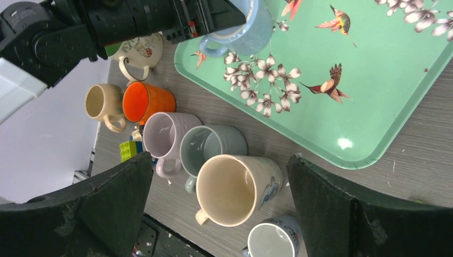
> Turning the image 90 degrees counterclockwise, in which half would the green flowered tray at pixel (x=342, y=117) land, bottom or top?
Top
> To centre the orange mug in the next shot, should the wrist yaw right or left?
Left
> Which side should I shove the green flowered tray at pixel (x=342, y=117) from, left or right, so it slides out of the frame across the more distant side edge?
Right
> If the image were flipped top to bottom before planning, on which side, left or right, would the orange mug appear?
Left
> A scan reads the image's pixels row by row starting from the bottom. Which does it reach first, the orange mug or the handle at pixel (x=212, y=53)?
The orange mug
